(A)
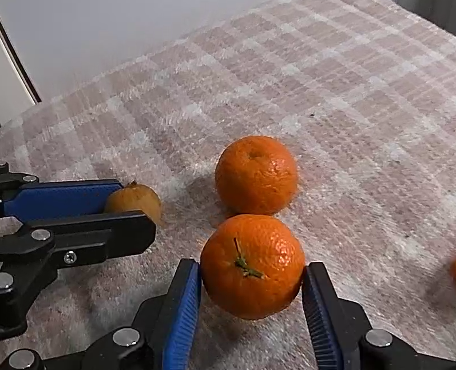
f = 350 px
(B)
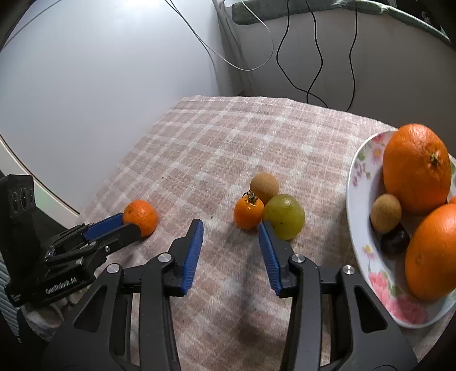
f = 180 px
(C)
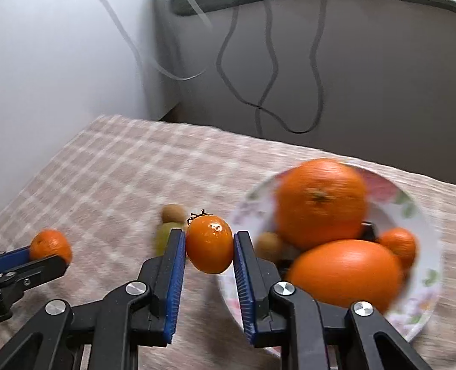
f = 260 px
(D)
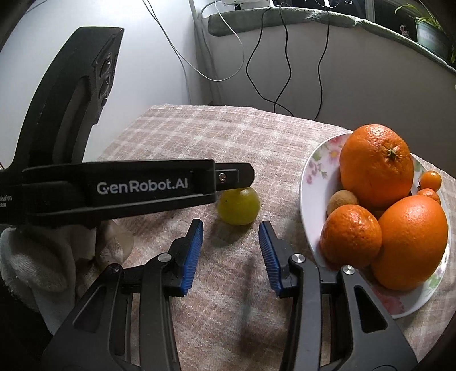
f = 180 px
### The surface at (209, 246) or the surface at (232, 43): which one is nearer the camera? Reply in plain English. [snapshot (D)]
Should be the surface at (209, 246).

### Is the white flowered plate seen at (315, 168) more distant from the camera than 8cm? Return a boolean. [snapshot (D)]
true

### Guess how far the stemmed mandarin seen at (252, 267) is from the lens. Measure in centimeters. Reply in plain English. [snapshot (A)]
Its depth is about 10.9cm.

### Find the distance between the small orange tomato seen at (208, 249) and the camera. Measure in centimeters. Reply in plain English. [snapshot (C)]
It's roughly 11.5cm from the lens.

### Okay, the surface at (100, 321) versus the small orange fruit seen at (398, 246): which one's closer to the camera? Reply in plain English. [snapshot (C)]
That's the surface at (100, 321).

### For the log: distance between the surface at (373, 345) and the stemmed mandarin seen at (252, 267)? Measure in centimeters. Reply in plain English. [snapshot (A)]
About 4.7cm apart.

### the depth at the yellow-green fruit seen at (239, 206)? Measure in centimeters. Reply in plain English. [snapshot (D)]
Its depth is about 13.2cm.

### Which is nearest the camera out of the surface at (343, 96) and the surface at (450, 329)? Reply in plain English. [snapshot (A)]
The surface at (450, 329) is in front.

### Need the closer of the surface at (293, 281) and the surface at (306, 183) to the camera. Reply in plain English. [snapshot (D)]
Looks like the surface at (293, 281).

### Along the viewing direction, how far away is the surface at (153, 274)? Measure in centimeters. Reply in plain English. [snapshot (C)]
Estimated at 8.8cm.

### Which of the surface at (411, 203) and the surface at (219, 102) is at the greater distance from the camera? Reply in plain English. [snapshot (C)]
The surface at (219, 102) is the more distant one.

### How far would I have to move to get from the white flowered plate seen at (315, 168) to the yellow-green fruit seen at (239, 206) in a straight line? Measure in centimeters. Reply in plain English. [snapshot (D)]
About 7.1cm, straight-line.

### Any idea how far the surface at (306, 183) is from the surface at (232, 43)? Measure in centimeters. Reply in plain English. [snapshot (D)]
That's roughly 49.5cm.

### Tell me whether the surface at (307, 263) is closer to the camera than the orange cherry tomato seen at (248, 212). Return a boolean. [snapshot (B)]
true

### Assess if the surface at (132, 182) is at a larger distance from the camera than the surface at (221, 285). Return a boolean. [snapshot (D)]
false

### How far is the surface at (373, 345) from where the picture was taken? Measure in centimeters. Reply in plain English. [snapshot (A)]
Roughly 7.3cm from the viewpoint.

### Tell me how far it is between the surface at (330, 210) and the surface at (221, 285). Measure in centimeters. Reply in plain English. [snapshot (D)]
My estimate is 9.8cm.

